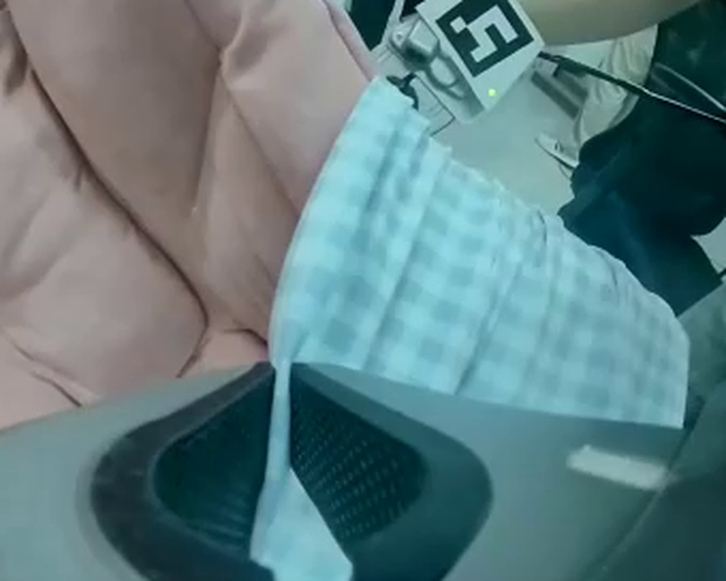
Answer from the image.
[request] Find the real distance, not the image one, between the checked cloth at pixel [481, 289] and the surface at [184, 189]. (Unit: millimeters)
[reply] 185 mm.
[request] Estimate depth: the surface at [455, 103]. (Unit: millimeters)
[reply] 243 mm.
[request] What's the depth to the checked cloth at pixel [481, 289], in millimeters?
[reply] 170 mm.
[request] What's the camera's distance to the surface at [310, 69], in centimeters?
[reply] 14.4 cm.
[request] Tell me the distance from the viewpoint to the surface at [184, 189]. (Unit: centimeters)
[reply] 17.7 cm.
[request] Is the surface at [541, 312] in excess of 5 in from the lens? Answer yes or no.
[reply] Yes.
